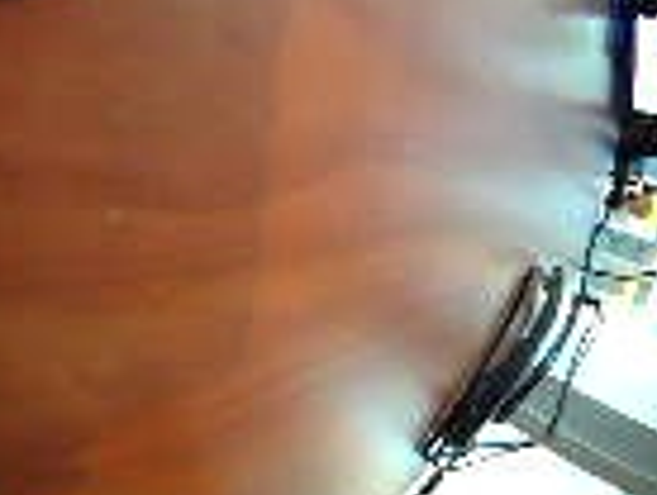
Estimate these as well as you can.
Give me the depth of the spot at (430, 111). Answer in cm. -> Its depth is about 8.0cm.
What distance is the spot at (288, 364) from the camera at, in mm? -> Somewhere near 84mm.
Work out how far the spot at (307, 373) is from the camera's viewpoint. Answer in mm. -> It's 92mm away.
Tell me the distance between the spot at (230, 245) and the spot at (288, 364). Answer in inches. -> Somewhere around 1.5in.
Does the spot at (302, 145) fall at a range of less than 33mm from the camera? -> No
